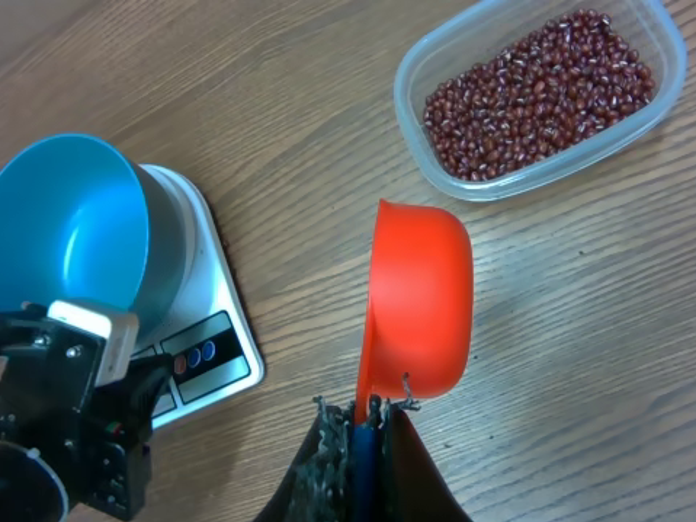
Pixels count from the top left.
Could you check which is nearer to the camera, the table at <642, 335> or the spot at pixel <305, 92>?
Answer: Should be the table at <642, 335>.
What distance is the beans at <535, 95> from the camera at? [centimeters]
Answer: Looks like 29.5 centimeters.
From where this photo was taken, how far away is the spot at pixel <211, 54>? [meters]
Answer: Around 0.447 meters.
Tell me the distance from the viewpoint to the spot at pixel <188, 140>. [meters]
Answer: Around 0.442 meters.
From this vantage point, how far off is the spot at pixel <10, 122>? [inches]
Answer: That's 20.7 inches.
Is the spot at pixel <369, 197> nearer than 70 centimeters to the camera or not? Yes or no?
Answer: Yes.
